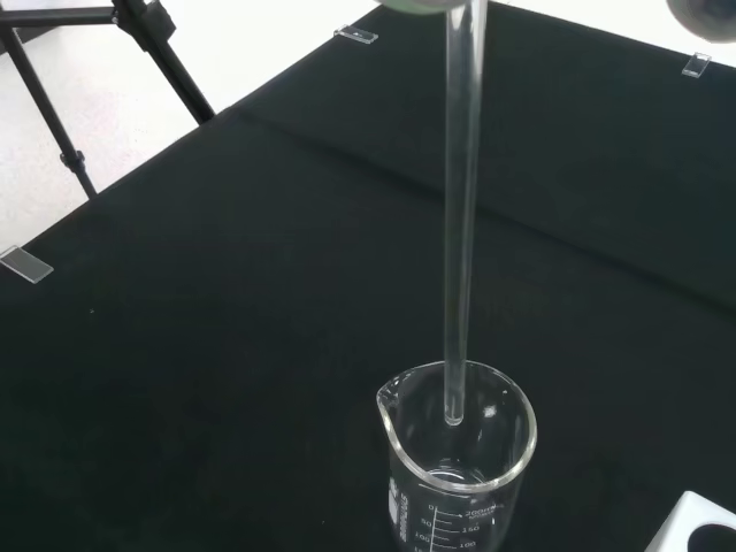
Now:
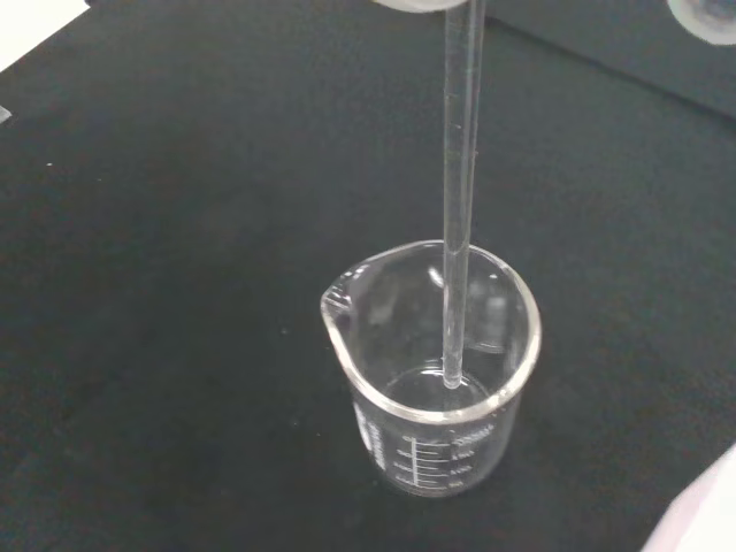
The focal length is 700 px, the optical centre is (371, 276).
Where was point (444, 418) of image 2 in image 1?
[464, 488]
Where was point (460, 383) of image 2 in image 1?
[461, 478]
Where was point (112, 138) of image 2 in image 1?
[148, 287]
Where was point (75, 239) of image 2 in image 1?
[123, 372]
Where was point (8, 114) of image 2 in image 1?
[51, 269]
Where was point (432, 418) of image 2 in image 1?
[456, 486]
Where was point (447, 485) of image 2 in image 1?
out of view
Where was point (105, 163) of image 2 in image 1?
[144, 308]
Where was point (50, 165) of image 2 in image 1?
[92, 311]
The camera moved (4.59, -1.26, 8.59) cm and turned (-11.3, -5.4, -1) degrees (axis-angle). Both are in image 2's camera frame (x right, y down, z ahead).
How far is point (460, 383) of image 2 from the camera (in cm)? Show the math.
Same point in image 1: (461, 478)
Lens distortion: small
Corrected for the turn = (461, 478) rotated by (11.3, 5.4, 1) degrees = (522, 339)
Disparity in x = 522 - 460 = 62 px
Pixels from centre = 522 - 371 = 151 px
Depth = (focal length * move right - pixels from centre * move ahead) / disparity = (700 * 4.59 - 151 * 8.59) / 62 = (3213 - 1297.09) / 62 = 1915.91 / 62 = 30.9 cm
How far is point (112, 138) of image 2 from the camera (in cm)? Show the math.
Same point in image 1: (148, 287)
Lens distortion: small
Corrected for the turn = (148, 287) rotated by (11.3, 5.4, 1) degrees = (217, 146)
Disparity in x = 217 - 112 = 105 px
Pixels from centre = 217 - 371 = -154 px
Depth = (focal length * move right - pixels from centre * move ahead) / disparity = (700 * 4.59 - (-154) * 8.59) / 105 = (3213 - (-1322.86)) / 105 = 4535.86 / 105 = 43.2 cm
